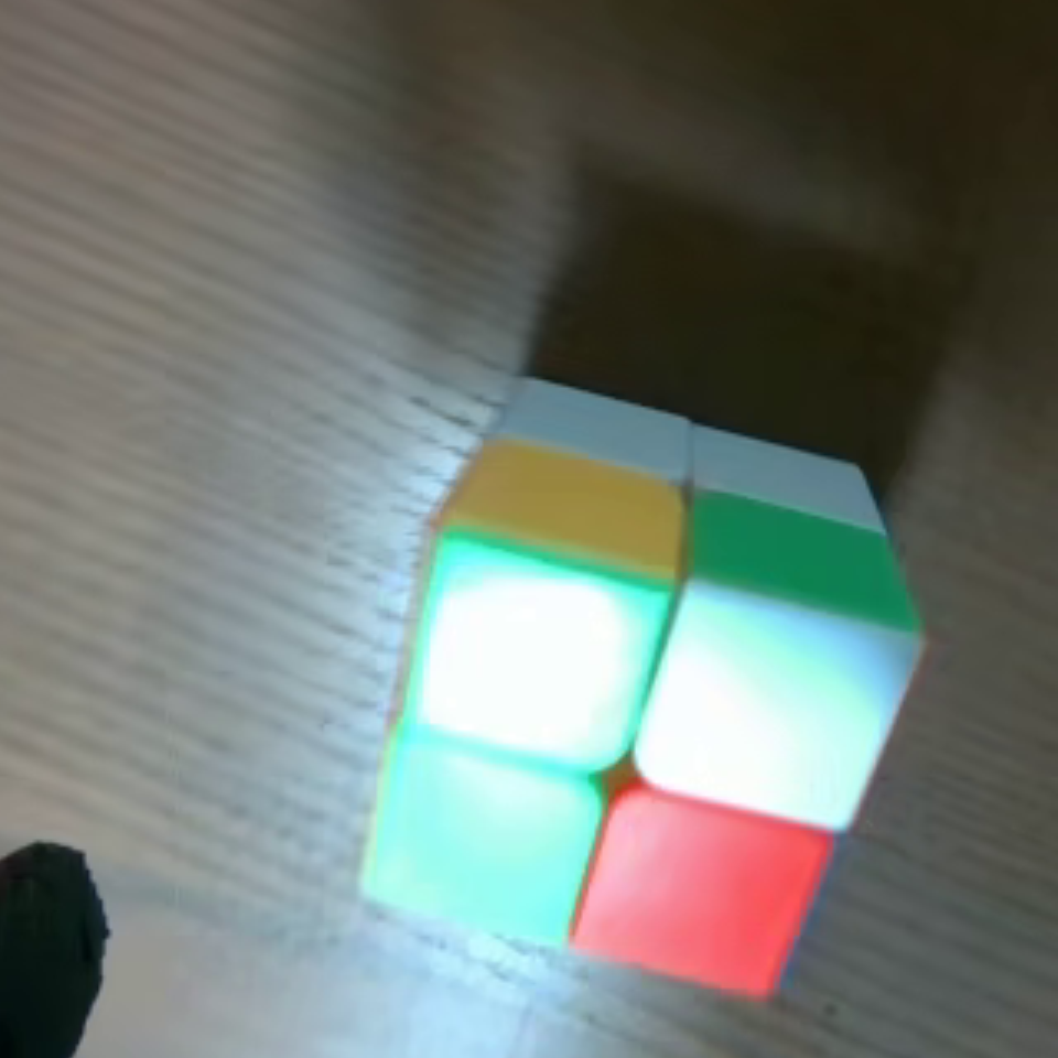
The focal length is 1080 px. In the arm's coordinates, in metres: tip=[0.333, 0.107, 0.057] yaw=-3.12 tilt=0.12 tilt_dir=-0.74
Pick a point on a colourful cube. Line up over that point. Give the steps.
Colourful cube: at (666, 646)
Going straight down, the gripper lands at: (603, 786)
Error right in the picture: about 0.006 m
Error up in the picture: about 0.017 m
Picture right, in the arm's axes = (cos(yaw), sin(yaw)) = (cos(-3.12), sin(-3.12)) = (-1.000, -0.022)
Picture up, in the arm's axes = (-sin(yaw), cos(yaw)) = (0.022, -1.000)
Move = error right * picture right + error up * picture up = 0.006 * (-1.000, -0.022) + 0.017 * (0.022, -1.000) = (-0.006, -0.017) m
Goal = tip + move = (0.333, 0.107) + (-0.006, -0.017) = (0.327, 0.090) m
Length of the move = sqrt((-0.006)^2 + (-0.017)^2) = 0.018 m
Lined up before moving (within 0.02 m)? 0.018 < 0.02, so yes
